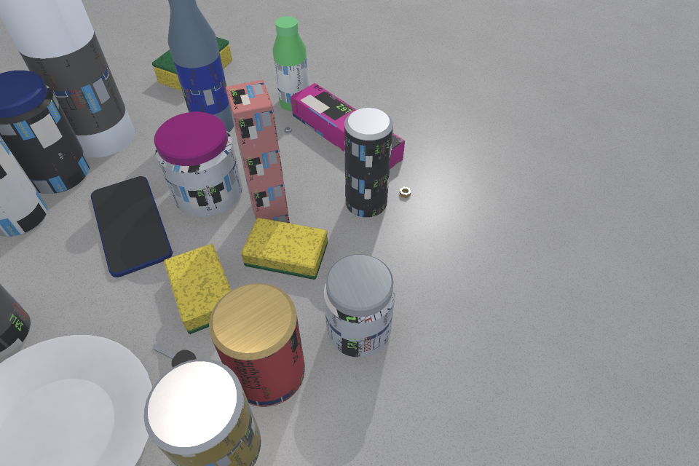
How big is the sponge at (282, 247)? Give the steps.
Actual span ≈ 9.0 cm
Edge pixels: (247, 240), (323, 255)
Span in the image = √((323 − 247)² + (255 − 240)²) = 77 px
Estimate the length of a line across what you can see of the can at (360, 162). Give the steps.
Actual span ≈ 5.0 cm
Edge pixels: (345, 162), (389, 162)
Span in the image = 389 − 345 = 44 px
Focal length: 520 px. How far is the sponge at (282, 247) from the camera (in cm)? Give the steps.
Distance from the camera = focal length × actual span / span in the image = 520 × 9.0 / 77 = 60.8 cm
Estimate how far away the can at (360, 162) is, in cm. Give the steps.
Distance from the camera = focal length × actual span / span in the image = 520 × 5.0 / 44 = 59.1 cm
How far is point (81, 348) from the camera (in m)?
0.53
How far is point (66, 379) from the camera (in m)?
0.52
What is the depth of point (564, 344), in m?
0.54
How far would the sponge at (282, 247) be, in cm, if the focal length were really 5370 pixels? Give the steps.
Distance from the camera = focal length × actual span / span in the image = 5370 × 9.0 / 77 = 627.7 cm
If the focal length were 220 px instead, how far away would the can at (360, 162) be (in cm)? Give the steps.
Distance from the camera = focal length × actual span / span in the image = 220 × 5.0 / 44 = 25.0 cm
